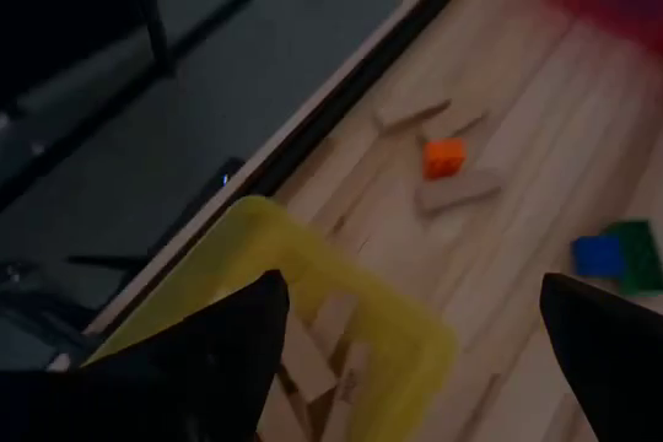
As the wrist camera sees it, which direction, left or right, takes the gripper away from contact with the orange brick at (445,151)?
left
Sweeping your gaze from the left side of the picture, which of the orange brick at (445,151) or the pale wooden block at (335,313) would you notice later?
the orange brick
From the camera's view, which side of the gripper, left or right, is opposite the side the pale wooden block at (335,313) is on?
right
